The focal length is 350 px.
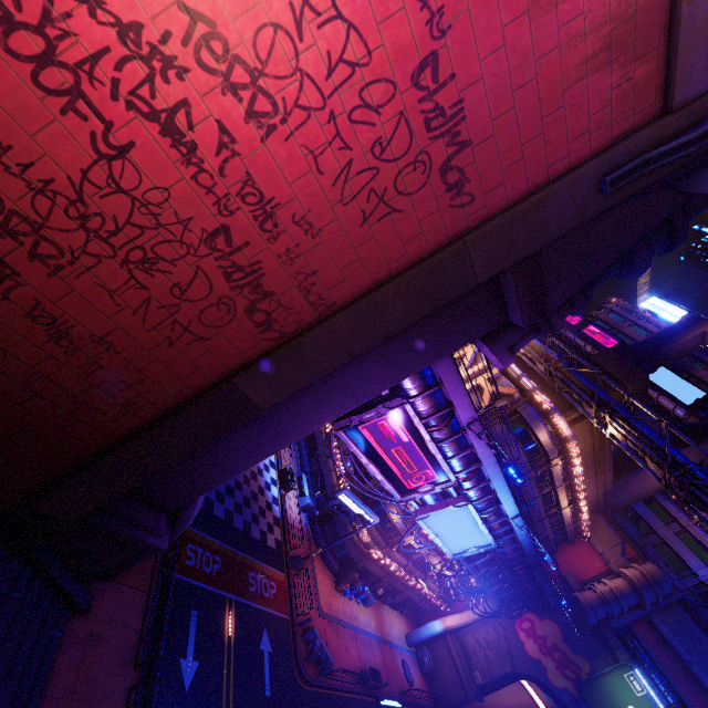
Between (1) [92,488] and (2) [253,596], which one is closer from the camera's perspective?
(1) [92,488]

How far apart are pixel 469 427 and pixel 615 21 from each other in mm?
12712

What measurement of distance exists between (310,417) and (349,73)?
8705mm

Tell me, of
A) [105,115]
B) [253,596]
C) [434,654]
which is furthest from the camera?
[434,654]

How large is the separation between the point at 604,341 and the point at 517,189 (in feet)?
209

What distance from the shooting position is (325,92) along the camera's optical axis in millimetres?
5977

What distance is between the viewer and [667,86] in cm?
728

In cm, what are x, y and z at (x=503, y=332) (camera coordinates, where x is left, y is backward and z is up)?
(-531, -1253, 76)

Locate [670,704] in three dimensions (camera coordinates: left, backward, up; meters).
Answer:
(-27.84, -31.09, -30.75)

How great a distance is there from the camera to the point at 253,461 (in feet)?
38.7

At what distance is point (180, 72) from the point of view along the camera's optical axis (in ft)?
17.7

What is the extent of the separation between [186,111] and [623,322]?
81.1 m

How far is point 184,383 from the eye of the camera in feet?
27.7

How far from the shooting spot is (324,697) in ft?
71.3

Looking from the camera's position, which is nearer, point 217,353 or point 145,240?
point 145,240

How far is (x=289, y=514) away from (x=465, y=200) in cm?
2840

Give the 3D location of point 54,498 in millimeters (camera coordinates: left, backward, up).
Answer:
(7641, -9039, -3686)

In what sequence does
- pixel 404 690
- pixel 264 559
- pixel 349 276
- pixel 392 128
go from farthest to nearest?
1. pixel 404 690
2. pixel 264 559
3. pixel 349 276
4. pixel 392 128

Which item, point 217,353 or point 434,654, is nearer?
point 217,353

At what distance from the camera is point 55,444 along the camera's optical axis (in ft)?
27.9

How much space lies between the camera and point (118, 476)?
9156mm

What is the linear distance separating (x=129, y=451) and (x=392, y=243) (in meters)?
8.11

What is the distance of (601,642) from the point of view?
111 ft
